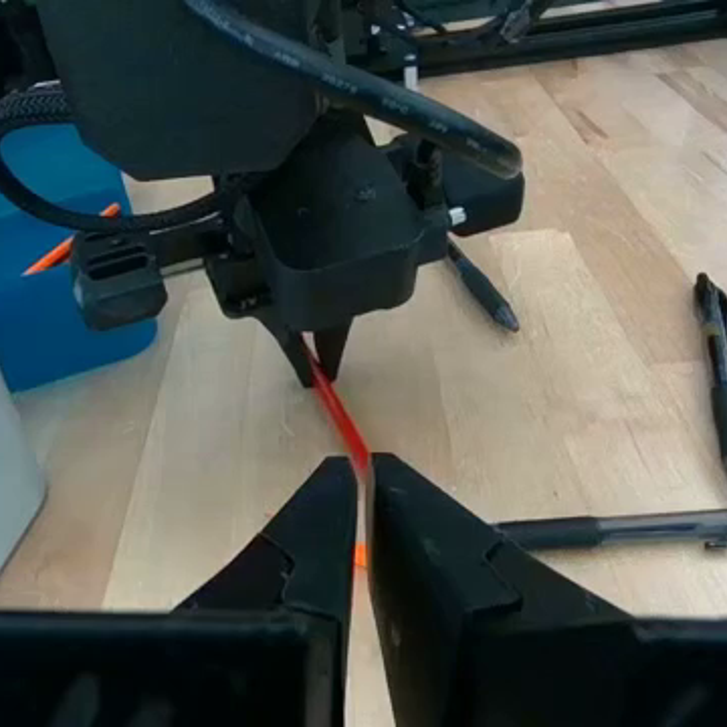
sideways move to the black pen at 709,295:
191 millimetres right
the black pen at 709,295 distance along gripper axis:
218 millimetres
